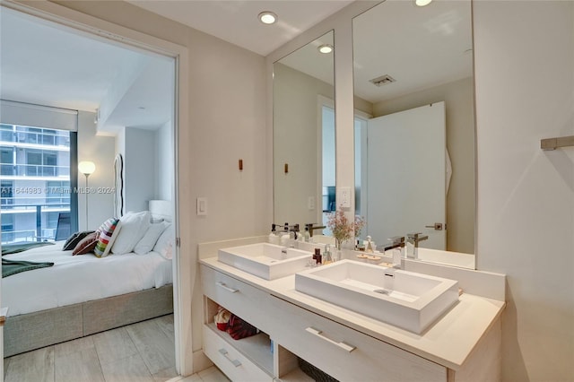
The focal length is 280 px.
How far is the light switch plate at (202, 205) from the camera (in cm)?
194.9
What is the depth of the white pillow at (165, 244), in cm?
302.0
